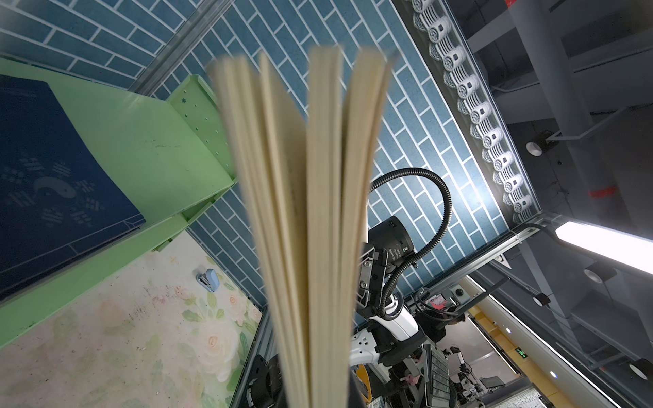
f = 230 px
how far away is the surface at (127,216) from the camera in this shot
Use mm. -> 212 millimetres.
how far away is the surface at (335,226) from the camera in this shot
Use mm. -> 62 millimetres.
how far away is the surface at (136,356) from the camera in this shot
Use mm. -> 421 millimetres.
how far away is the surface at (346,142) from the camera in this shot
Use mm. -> 60 millimetres.
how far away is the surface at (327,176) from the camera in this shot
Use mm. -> 60 millimetres.
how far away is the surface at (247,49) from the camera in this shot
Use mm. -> 630 millimetres.
